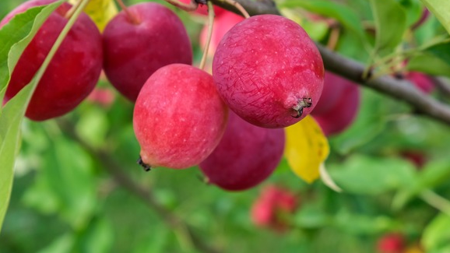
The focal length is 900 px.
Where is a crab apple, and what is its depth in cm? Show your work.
Position in the image: (61, 67)
Opposite edges: (46, 118), (69, 5)
Size in the image = √((69 − 46)² + (118 − 5)²) = 115 px
True size ≈ 3.9 cm
Distance = focal length × true size / size in the image = 900 × 3.9 / 115 = 30.5 cm
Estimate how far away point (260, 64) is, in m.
0.271
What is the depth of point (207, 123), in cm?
28.5
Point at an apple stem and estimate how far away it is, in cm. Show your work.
Position in the image: (209, 34)
Opposite edges: (202, 69), (211, 1)
Size in the image = √((211 − 202)² + (69 − 1)²) = 69 px
True size ≈ 2.2 cm
Distance = focal length × true size / size in the image = 900 × 2.2 / 69 = 28.7 cm
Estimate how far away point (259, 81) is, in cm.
26.9
